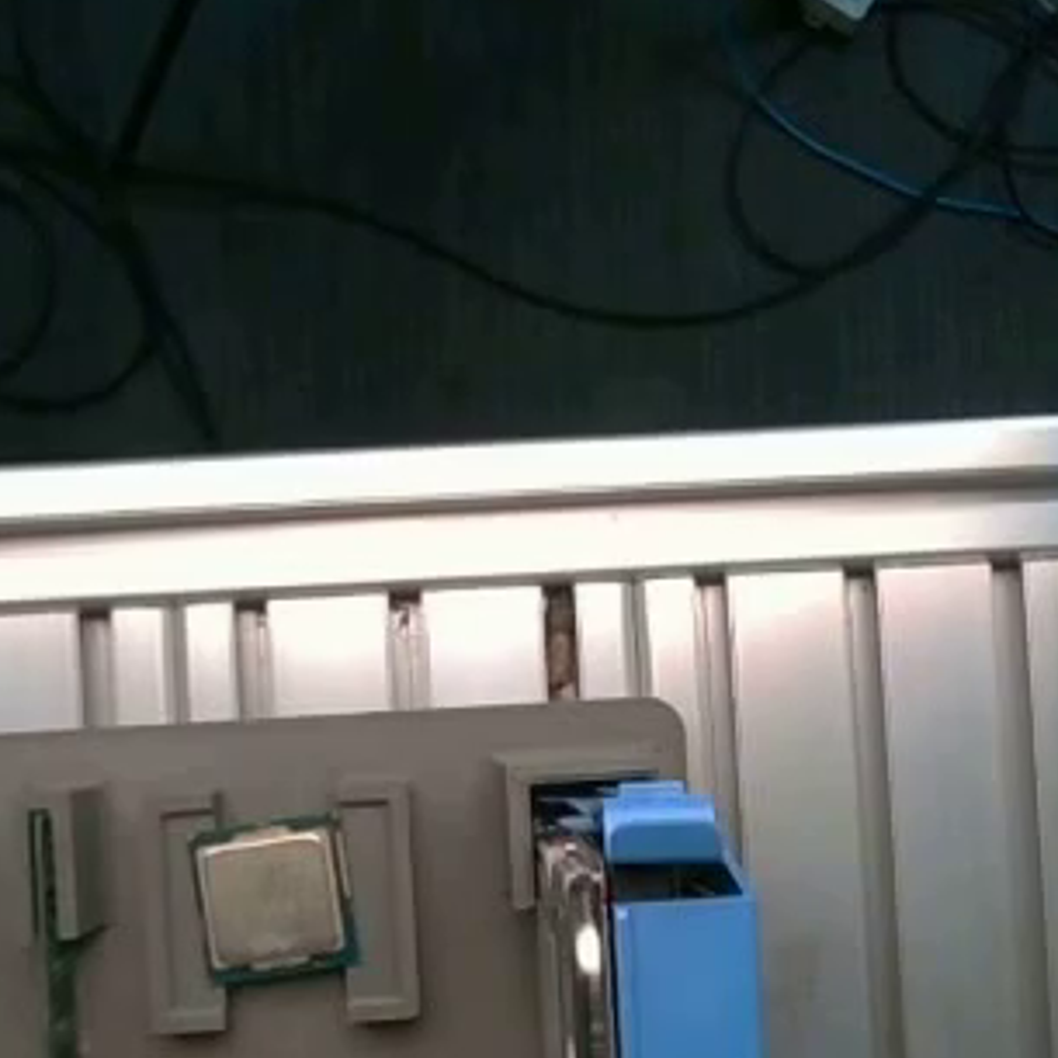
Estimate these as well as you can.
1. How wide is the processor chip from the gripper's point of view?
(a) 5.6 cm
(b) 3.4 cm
(b) 3.4 cm
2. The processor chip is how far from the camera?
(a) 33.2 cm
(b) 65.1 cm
(a) 33.2 cm
